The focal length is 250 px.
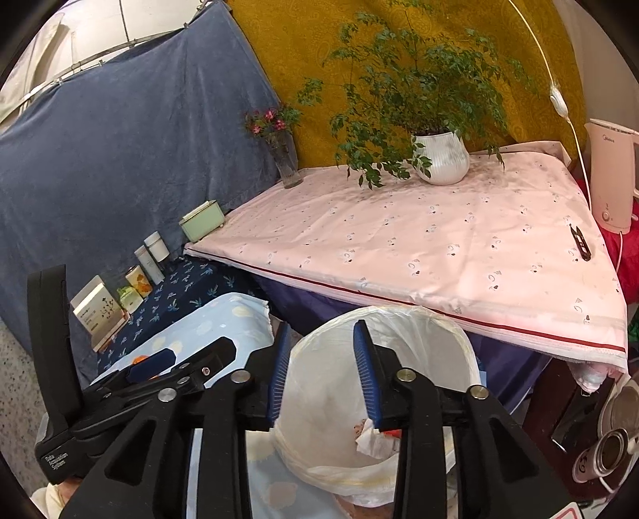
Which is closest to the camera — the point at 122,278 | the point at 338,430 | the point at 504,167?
the point at 338,430

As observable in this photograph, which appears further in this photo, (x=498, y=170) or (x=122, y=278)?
(x=122, y=278)

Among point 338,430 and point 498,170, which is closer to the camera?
point 338,430

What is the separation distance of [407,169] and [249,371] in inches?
25.86

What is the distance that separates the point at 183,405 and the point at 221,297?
56.1 cm

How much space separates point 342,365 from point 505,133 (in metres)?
0.802

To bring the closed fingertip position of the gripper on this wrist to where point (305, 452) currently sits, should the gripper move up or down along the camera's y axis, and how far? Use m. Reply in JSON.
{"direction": "down", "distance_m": 0.179}

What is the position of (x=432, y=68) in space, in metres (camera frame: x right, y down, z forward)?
(0.270, -0.484, 0.406)

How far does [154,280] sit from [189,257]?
20.6 cm

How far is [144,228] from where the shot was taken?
2.977 ft

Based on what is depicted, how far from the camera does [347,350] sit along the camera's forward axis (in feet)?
1.241

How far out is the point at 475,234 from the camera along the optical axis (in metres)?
0.362

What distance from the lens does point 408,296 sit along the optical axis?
0.317 m

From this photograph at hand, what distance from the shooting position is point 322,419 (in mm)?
341

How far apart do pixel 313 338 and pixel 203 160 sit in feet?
3.482

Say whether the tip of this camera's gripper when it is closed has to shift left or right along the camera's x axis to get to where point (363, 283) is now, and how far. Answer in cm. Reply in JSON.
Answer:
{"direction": "right", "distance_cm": 6.2}

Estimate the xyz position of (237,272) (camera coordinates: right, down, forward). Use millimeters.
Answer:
(-326, 16, 925)

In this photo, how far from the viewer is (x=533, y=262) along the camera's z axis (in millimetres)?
258

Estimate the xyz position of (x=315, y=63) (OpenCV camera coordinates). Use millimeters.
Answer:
(-24, -800, 719)

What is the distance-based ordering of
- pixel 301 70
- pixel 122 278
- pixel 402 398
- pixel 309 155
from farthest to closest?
pixel 309 155 → pixel 122 278 → pixel 301 70 → pixel 402 398

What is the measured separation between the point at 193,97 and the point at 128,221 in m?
0.660

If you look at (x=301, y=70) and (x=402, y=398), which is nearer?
(x=402, y=398)

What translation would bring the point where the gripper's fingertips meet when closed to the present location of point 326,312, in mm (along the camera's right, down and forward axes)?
(17, 109, 682)

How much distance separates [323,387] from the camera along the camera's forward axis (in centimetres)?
36.5

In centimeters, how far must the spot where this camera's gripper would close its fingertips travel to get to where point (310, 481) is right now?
17.9

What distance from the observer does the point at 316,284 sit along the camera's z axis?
1.439 ft

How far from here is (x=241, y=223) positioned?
3.049ft
